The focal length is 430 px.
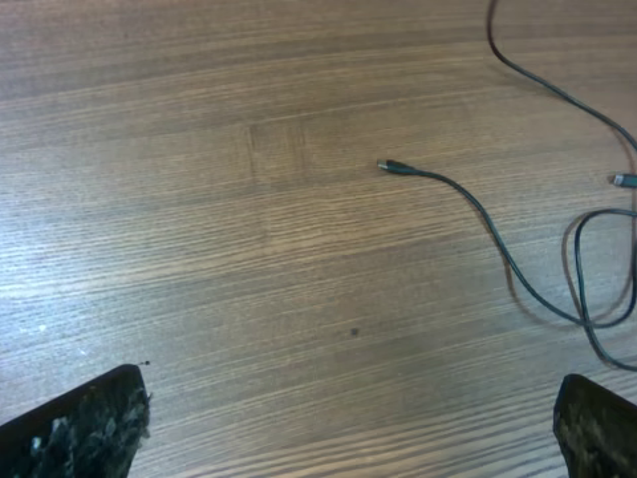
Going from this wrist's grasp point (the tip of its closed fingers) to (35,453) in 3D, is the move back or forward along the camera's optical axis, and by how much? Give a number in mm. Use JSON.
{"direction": "back", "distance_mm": 27}

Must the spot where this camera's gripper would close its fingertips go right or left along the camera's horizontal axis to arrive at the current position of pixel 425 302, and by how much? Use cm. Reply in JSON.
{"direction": "right", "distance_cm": 7.0}

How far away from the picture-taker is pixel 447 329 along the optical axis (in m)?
0.30

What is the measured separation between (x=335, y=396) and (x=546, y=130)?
0.27 metres

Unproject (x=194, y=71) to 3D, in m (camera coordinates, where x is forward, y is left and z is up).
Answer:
(0.313, 0.087, 0.119)

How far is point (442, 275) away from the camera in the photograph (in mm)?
311

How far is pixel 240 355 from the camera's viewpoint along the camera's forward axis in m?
0.29

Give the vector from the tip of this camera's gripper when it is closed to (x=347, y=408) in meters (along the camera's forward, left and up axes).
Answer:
(0.195, -0.012, -0.081)

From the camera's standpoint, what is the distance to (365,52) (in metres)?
0.33

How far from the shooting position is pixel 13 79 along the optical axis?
0.982 feet

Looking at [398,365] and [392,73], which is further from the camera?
[392,73]

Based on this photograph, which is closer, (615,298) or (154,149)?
(154,149)

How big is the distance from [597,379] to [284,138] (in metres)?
0.30

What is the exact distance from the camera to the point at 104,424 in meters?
0.08

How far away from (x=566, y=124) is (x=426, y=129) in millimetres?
124

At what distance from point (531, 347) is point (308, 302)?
0.17 m

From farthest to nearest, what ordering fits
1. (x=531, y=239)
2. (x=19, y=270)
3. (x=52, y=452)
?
(x=531, y=239)
(x=19, y=270)
(x=52, y=452)

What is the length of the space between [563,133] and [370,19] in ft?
0.60

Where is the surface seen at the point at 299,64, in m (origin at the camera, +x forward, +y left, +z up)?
(0.323, 0.014, 0.130)

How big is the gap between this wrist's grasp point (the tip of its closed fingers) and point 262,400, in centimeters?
20.8

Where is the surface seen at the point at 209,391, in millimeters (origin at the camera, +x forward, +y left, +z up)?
(283, 70, -98)

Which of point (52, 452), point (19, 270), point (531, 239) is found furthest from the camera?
point (531, 239)

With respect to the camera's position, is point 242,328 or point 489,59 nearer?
point 242,328

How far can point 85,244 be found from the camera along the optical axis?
28.8 centimetres

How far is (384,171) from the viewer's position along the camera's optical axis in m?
0.32

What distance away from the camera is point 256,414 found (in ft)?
0.93

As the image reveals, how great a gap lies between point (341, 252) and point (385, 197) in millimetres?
53
